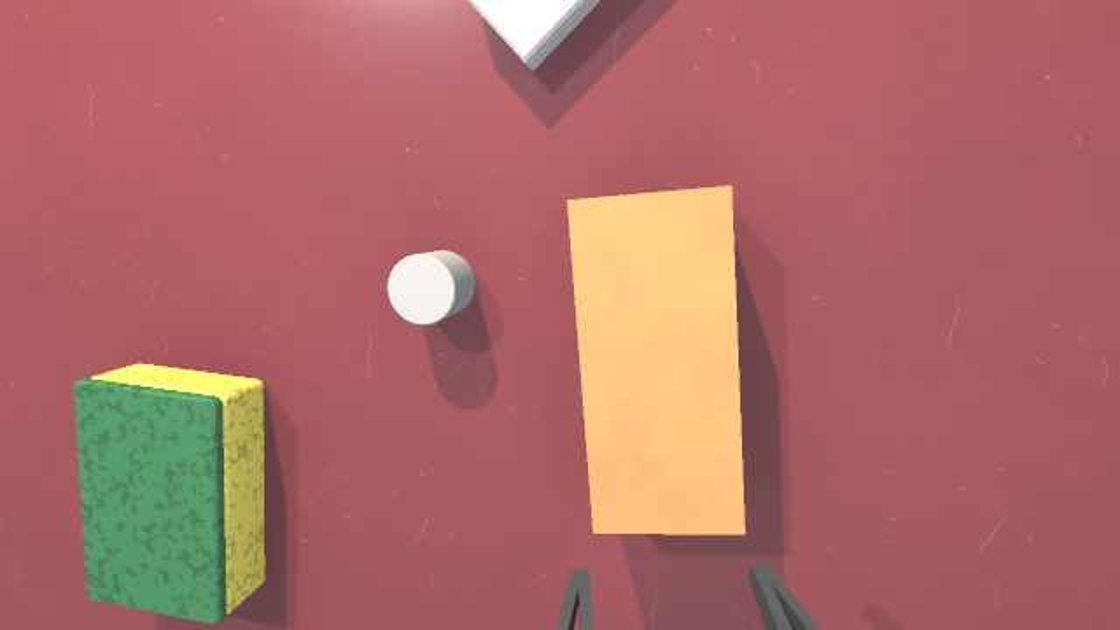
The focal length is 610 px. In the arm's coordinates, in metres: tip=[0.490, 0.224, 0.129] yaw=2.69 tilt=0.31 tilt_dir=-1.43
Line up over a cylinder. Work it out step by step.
Cylinder: pixel (431, 286)
Where the gripper would land: (668, 465)
Error right in the picture: about -0.087 m
Error up in the picture: about 0.059 m
Picture right, in the arm's axes = (cos(yaw), sin(yaw)) = (cos(2.69), sin(2.69)) = (-0.900, 0.436)
Picture up, in the arm's axes = (-sin(yaw), cos(yaw)) = (-0.436, -0.900)
Move = error right * picture right + error up * picture up = -0.087 * (-0.900, 0.436) + 0.059 * (-0.436, -0.900) = (0.053, -0.091) m
Target = tip + move = (0.490, 0.224) + (0.053, -0.091) = (0.543, 0.133) m
Length of the move = sqrt(0.053^2 + (-0.091)^2) = 0.105 m
Already lined up (within 0.02 m)? 0.105 >= 0.02, so no
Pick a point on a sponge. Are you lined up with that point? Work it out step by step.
Sponge: pixel (172, 489)
Where the gripper would land: (668, 465)
Error right in the picture: about -0.204 m
Error up in the picture: about -0.024 m
Picture right, in the arm's axes = (cos(yaw), sin(yaw)) = (cos(2.69), sin(2.69)) = (-0.900, 0.436)
Picture up, in the arm's axes = (-sin(yaw), cos(yaw)) = (-0.436, -0.900)
Move = error right * picture right + error up * picture up = -0.204 * (-0.900, 0.436) + (-0.024) * (-0.436, -0.900) = (0.194, -0.067) m
Target = tip + move = (0.490, 0.224) + (0.194, -0.067) = (0.684, 0.157) m
Length of the move = sqrt(0.194^2 + (-0.067)^2) = 0.205 m
Lined up (within 0.02 m)? 0.205 >= 0.02, so no
